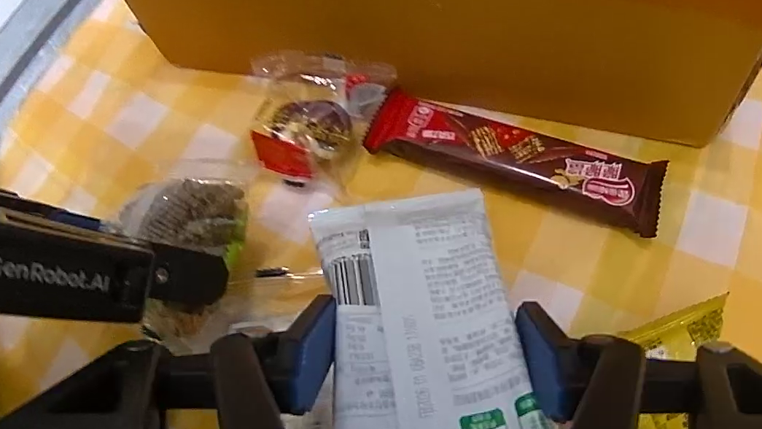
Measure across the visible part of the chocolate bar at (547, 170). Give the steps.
Real size: about 12.5 cm
Endpoints: (370, 123), (659, 201)
Apparent size = sqrt((659 - 370)^2 + (201 - 123)^2) = 299 px
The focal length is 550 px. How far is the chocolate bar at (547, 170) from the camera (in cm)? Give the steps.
Depth = focal length * real size / apparent size = 550 * 12.5 / 299 = 23.0 cm
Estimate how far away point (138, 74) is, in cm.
28.2
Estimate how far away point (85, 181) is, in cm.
25.1
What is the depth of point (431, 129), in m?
0.23
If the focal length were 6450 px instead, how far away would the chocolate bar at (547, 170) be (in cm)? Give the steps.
Depth = focal length * real size / apparent size = 6450 * 12.5 / 299 = 269.6 cm
